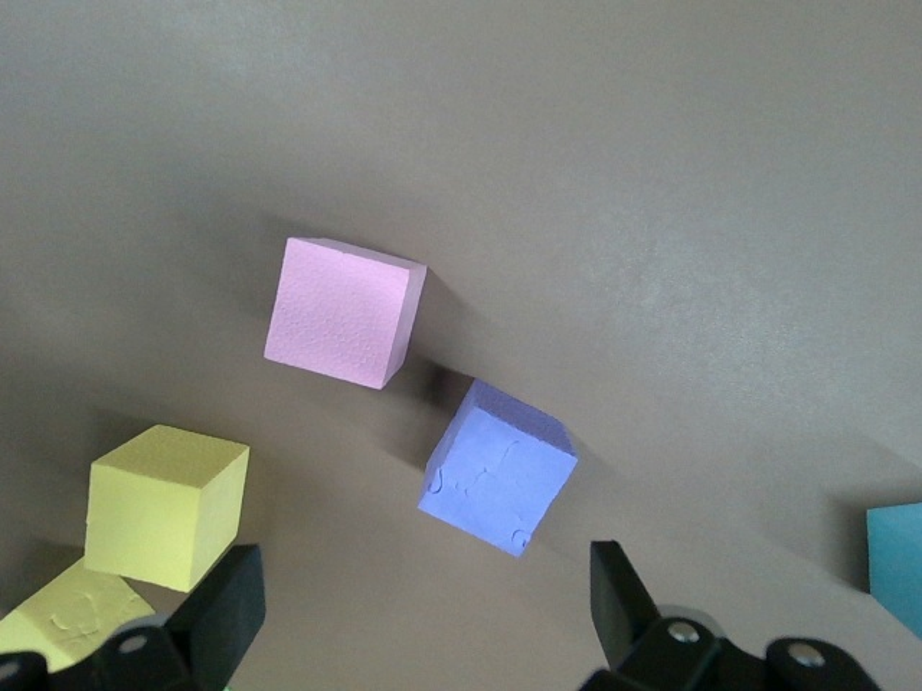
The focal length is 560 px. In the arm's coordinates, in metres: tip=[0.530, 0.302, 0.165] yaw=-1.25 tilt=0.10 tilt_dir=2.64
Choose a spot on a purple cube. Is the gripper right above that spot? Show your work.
Purple cube: pixel (497, 470)
Where the gripper would land: (457, 422)
Offset right in the picture ≈ 0.021 m
Offset up in the picture ≈ -0.021 m
Picture right, in the arm's axes = (cos(yaw), sin(yaw)) = (cos(-1.25), sin(-1.25)) = (0.315, -0.949)
Picture up, in the arm's axes = (-sin(yaw), cos(yaw)) = (0.949, 0.315)
Move = offset right × picture right + offset up × picture up = 0.021 × (0.315, -0.949) + (-0.021) × (0.949, 0.315) = (-0.013, -0.027) m
Target = tip + move = (0.530, 0.302) + (-0.013, -0.027) = (0.517, 0.275) m
Length of the move = √((-0.013)² + (-0.027)²) = 0.030 m
Lined up (within 0.02 m)? 0.030 ≥ 0.02, so no
